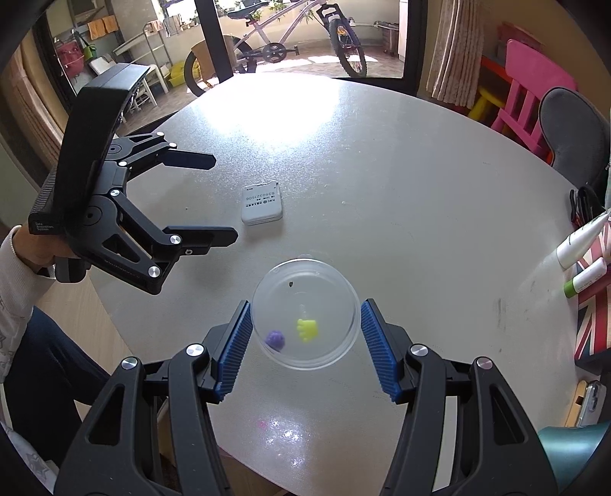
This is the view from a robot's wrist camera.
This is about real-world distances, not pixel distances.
Input: Can you estimate how far the spot at (169,351) is from the spot at (164,90)?
Output: ~2875 mm
Input: Check which of the spot at (169,351) and the spot at (338,65) is farther from the camera.
Output: The spot at (338,65)
Input: Check which of the spot at (164,90) and the spot at (260,162) is farther from the camera.
Output: The spot at (164,90)
Input: Need the closer of the spot at (324,354) and the spot at (320,57) to the camera.
Output: The spot at (324,354)
